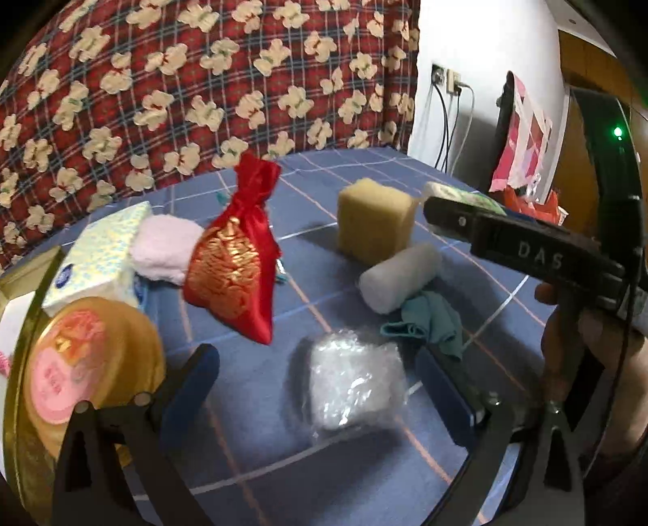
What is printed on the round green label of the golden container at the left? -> The label on the round golden container is pink, not green.
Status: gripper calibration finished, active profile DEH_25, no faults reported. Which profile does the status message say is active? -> The active profile is DEH_25.
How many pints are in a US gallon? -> Eight pints
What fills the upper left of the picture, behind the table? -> A floral plaid fabric
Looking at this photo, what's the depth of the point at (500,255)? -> 0.08 metres
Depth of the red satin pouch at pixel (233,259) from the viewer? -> 0.14 metres
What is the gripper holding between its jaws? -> Nothing
